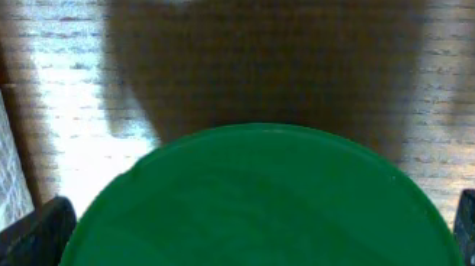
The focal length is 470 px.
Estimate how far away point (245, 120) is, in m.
0.106
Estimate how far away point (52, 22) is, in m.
0.095
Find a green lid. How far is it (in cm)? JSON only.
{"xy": [259, 227], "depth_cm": 8.1}
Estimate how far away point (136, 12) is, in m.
0.093
